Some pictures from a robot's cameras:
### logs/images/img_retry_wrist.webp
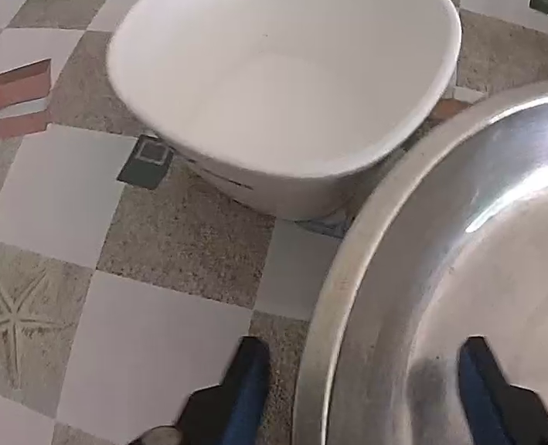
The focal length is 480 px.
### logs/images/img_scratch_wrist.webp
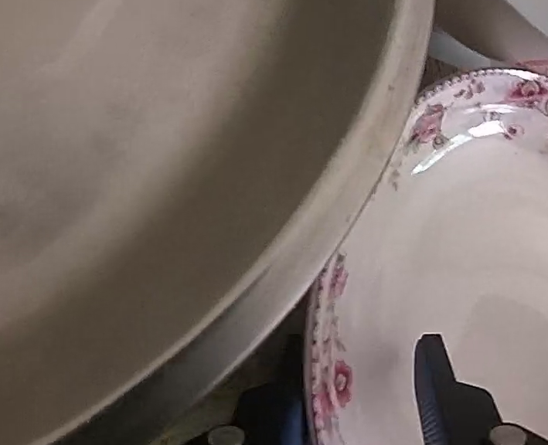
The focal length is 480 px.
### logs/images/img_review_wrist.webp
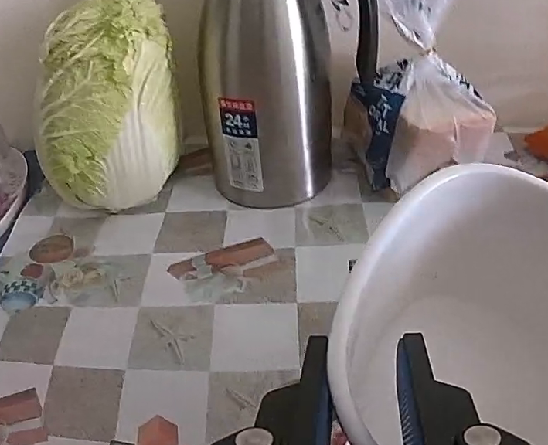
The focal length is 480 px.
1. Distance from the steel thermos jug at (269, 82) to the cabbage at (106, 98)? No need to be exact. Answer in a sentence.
A straight line from the cabbage at (106, 98) to the steel thermos jug at (269, 82) would be 142 mm long.
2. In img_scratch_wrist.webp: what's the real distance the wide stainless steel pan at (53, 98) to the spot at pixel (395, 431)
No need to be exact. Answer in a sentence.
The 3D distance between the wide stainless steel pan at (53, 98) and the spot at pixel (395, 431) comes to 124 mm.
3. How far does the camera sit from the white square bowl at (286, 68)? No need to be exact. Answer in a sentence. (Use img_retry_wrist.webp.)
The range from the camera to the white square bowl at (286, 68) is 216 mm.
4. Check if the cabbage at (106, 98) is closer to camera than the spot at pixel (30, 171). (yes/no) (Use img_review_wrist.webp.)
Yes.
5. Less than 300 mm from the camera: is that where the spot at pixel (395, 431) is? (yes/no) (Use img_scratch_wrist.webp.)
Yes.
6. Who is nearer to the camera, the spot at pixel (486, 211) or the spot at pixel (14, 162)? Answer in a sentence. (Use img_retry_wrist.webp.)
Weighing the spot at pixel (486, 211) against the spot at pixel (14, 162) for camera distance, the nearer is the spot at pixel (486, 211).
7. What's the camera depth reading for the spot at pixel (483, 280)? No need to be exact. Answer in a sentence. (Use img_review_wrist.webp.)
In camera coordinates, the spot at pixel (483, 280) has a depth of 143 mm.
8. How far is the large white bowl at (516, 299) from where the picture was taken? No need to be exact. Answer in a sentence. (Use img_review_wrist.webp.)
From the lens, the large white bowl at (516, 299) is about 142 mm away.
